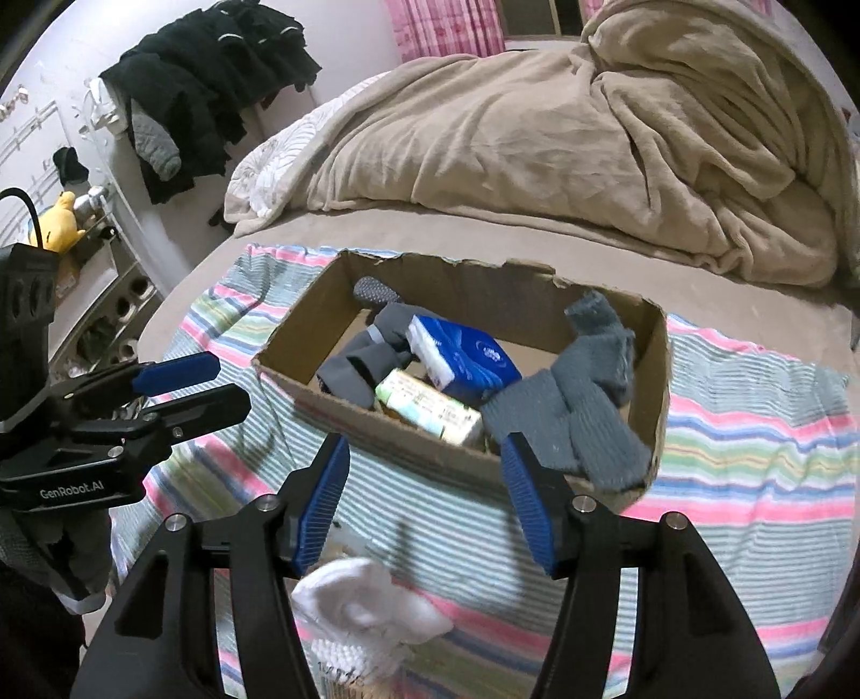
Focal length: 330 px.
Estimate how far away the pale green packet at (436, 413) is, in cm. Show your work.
Real span ~ 6.9 cm
Endpoints: (379, 383), (483, 438)
Span in pixels = sqrt((483 - 379)**2 + (438 - 383)**2) = 118 px
Distance from the camera = focal length * real span / span in pixels = 330 * 6.9 / 118 = 19.3 cm
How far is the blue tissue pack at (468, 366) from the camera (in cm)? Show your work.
Real span ~ 6.3 cm
Endpoints: (432, 316), (490, 396)
Span in pixels = sqrt((490 - 432)**2 + (396 - 316)**2) = 99 px
Distance from the camera = focal length * real span / span in pixels = 330 * 6.3 / 99 = 21.0 cm
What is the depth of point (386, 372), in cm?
22.2
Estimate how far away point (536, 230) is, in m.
0.394
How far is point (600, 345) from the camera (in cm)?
16.5
